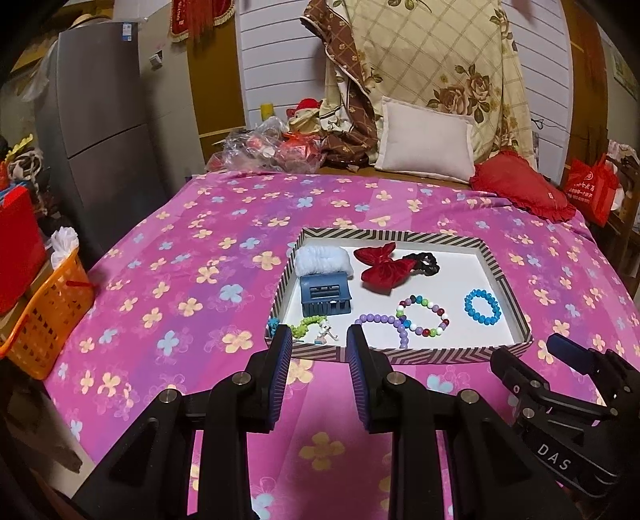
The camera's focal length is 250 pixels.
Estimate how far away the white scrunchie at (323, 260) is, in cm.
36.2
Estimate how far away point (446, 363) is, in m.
0.246
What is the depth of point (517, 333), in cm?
24.7
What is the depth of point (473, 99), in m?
0.721
